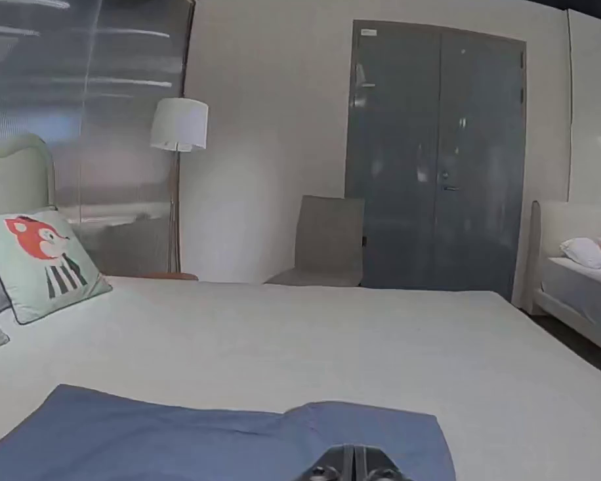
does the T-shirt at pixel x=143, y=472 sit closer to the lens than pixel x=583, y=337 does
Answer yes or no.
Yes.
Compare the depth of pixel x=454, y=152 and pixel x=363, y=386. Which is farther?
Pixel x=454, y=152.
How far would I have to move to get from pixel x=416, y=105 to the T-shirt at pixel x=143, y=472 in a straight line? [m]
~2.92 metres.
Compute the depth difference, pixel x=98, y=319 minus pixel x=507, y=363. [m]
~0.29 metres.
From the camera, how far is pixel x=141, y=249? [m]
~2.52 metres.
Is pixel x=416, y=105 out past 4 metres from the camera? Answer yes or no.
No.
